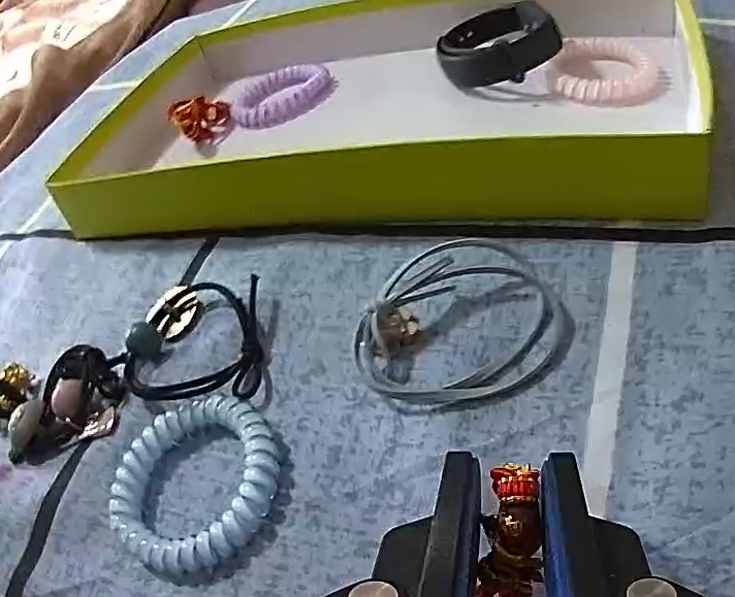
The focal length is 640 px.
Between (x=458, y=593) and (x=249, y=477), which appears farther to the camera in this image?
(x=249, y=477)

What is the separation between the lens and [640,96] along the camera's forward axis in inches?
9.05

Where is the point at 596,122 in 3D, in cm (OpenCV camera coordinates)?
(8.5, -6.8, 22.5)

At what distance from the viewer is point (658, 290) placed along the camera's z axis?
6.43 inches

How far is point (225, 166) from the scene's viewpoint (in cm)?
22.0

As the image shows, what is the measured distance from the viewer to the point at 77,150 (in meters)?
0.285

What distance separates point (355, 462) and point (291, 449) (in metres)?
0.020

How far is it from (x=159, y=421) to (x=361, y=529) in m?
0.072

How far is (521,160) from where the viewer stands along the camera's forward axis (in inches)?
7.08

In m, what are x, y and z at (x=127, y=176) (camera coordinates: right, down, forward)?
(-0.098, -0.048, 0.239)

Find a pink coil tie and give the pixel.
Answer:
[604,73]

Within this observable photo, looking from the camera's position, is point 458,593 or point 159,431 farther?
point 159,431

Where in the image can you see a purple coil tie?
(279, 94)

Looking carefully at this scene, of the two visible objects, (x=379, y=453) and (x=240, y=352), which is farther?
(x=240, y=352)

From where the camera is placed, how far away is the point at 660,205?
175 millimetres

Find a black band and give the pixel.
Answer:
(501,42)

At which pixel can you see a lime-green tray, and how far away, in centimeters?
(395,179), 20.0 centimeters

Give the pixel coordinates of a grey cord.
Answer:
[457,334]

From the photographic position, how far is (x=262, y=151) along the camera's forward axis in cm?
28.3

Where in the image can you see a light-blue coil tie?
(199, 489)

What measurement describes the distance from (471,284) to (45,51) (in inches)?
35.61

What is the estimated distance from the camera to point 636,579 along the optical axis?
72mm

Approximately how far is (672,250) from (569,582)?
0.129 metres
